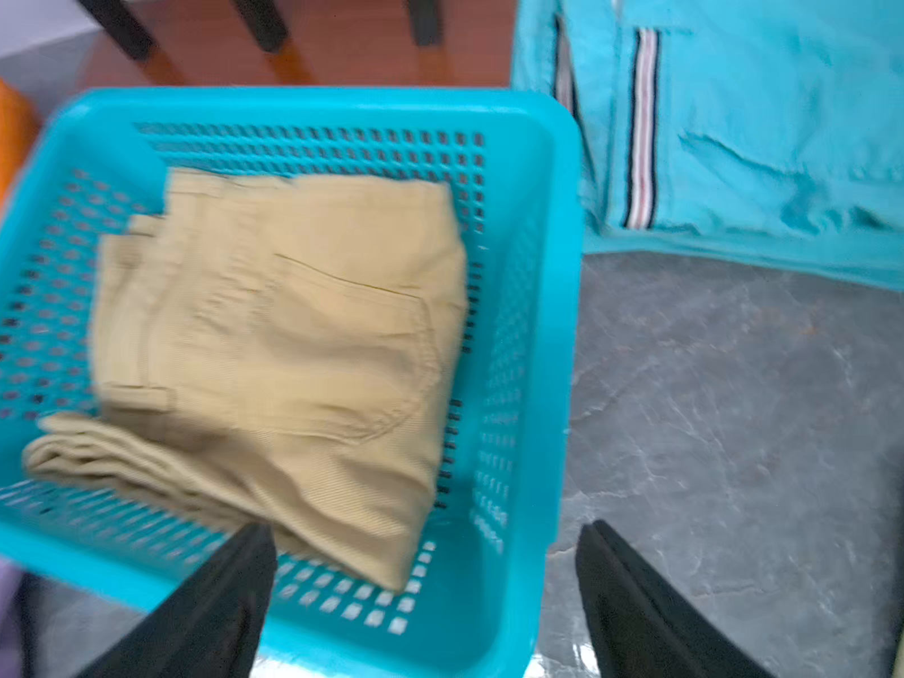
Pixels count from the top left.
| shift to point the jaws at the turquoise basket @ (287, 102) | Left by 3.0 inches, up by 4.0 inches. |
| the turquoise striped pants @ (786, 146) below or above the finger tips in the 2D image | Above. |
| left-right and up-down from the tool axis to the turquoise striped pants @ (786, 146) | Right by 9.4 inches, up by 3.1 inches. |
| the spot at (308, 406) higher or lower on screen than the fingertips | Higher. |
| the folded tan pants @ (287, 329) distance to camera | 9.7 inches. |
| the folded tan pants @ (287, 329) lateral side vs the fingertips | Left. |
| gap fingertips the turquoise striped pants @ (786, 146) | 13.0 inches. |
